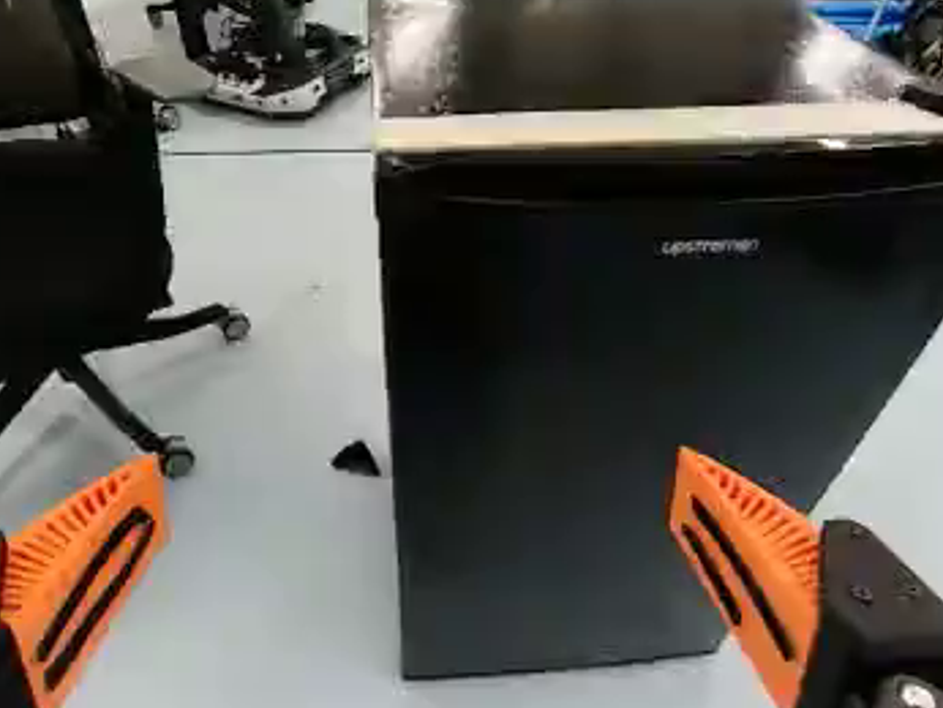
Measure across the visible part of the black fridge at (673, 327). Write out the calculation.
True size ≈ 45.3 cm
Edges: (386, 337), (942, 319)
Apparent size = √((942 - 386)² + (337 - 319)²) = 556 px
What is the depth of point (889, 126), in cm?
45.6
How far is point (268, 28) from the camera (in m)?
2.434
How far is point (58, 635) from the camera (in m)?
0.131
